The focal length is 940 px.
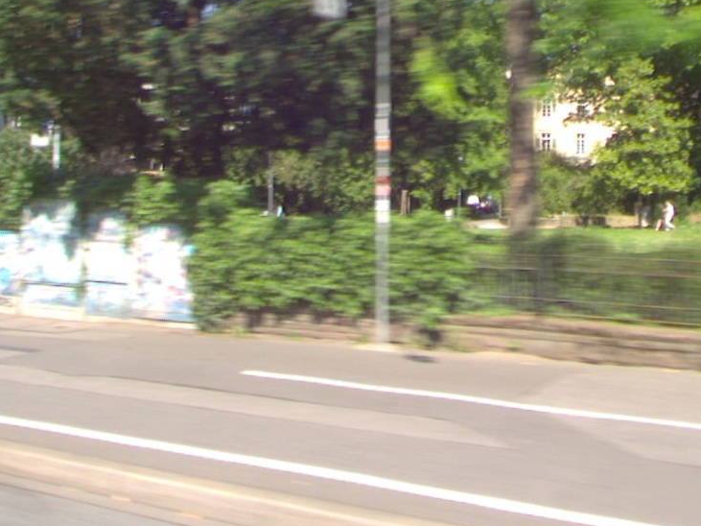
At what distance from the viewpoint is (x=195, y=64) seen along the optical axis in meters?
9.83

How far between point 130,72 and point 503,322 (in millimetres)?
5525

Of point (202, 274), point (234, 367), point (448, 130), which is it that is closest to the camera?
point (234, 367)

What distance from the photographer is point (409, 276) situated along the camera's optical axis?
30.6 ft

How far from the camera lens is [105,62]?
10.2m

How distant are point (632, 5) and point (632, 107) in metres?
54.8

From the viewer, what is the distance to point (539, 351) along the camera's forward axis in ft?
28.8

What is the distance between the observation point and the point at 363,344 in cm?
965

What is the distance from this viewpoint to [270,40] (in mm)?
9716

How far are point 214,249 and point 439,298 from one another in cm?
277

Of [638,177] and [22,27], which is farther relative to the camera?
[638,177]

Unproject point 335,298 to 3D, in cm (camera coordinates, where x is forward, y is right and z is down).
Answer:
(988, -16, 35)

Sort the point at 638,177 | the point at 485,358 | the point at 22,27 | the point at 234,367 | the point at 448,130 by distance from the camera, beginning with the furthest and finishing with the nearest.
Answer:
1. the point at 638,177
2. the point at 448,130
3. the point at 22,27
4. the point at 485,358
5. the point at 234,367

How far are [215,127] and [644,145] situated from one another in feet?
163

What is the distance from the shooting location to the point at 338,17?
811cm

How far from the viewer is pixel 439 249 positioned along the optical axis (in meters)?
9.20

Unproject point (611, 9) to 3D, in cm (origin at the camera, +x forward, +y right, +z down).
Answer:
(748, 209, -196)

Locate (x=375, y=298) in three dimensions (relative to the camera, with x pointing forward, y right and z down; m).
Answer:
(9.59, 0.25, 0.33)

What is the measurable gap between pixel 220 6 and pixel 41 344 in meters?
4.22

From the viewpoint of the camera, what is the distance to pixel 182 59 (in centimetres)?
939

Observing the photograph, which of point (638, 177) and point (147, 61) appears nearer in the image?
point (147, 61)

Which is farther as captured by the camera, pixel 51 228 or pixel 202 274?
pixel 51 228

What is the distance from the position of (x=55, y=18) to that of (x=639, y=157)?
53.1 metres
